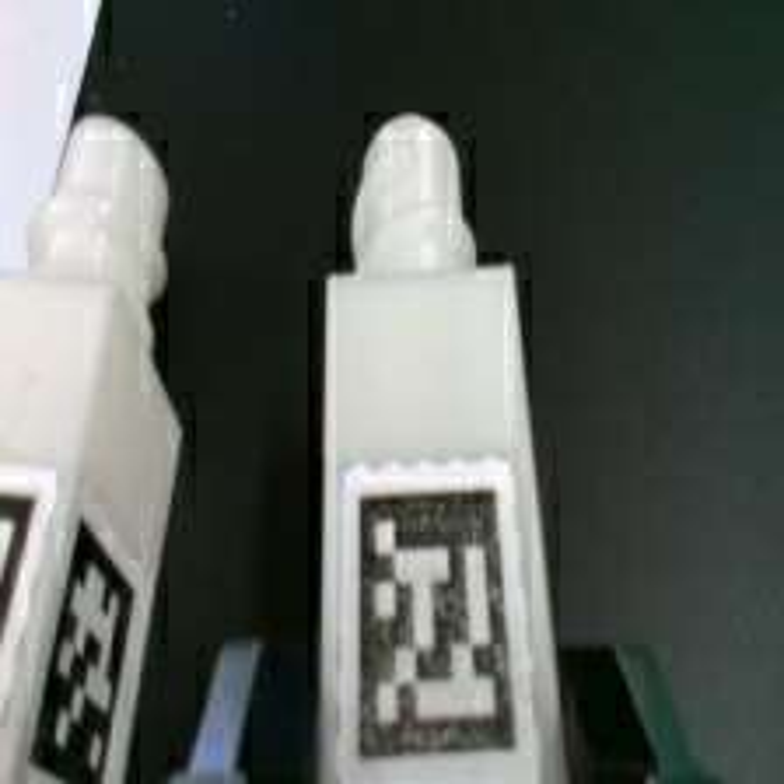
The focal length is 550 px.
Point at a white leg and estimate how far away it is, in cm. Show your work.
Location: (432, 421)
Edge pixels: (323, 449), (530, 449)
Size in the image = 530 - 323 = 207 px
Real size ~ 3.0 cm
Depth = focal length * real size / size in the image = 550 * 3.0 / 207 = 8.0 cm
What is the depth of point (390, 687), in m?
0.070
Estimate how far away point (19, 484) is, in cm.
7.8
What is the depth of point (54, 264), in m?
0.089
